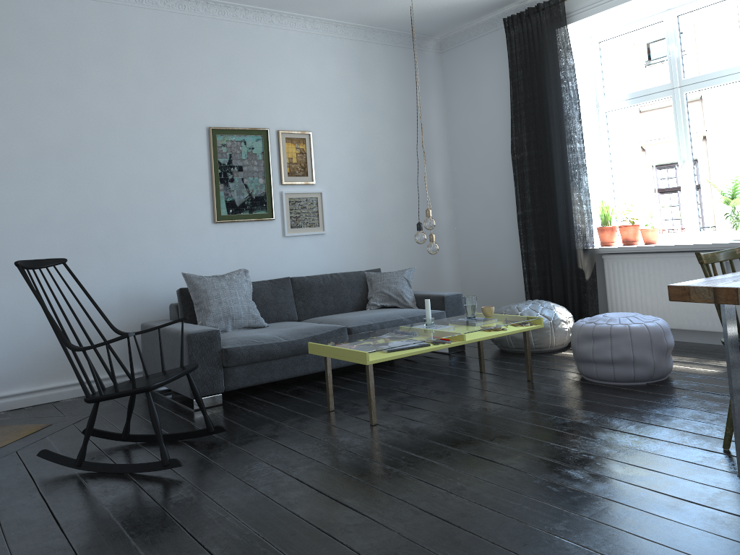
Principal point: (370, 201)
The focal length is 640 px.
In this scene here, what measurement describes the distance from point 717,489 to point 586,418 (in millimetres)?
969

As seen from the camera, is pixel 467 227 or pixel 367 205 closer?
pixel 367 205

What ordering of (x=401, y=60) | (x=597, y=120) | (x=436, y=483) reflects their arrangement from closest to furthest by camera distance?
(x=436, y=483)
(x=597, y=120)
(x=401, y=60)

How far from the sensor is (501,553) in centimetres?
193

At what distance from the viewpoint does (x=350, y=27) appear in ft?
20.6

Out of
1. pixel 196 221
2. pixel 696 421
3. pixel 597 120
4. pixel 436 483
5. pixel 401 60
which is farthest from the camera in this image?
pixel 401 60

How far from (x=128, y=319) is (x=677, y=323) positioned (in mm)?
4243

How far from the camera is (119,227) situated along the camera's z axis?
16.0ft

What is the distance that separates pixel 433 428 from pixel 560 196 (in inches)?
118

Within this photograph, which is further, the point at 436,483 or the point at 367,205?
the point at 367,205

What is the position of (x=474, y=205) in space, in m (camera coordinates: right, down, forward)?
(1.10, 0.04, 6.69)

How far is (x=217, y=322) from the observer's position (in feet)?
14.9

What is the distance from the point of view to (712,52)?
203 inches

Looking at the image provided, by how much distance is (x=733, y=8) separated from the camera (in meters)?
5.01

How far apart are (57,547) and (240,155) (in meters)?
3.69

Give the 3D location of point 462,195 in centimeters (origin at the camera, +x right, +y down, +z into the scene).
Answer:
(99, -7, 683)

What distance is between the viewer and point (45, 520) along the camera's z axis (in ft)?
7.97

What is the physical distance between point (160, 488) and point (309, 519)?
2.58ft

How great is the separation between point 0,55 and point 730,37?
5.51 meters

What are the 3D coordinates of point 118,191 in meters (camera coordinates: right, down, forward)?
(-1.94, -0.08, 4.91)

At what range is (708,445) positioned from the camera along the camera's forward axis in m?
2.71

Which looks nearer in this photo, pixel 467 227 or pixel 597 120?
pixel 597 120

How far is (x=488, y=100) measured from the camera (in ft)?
21.3
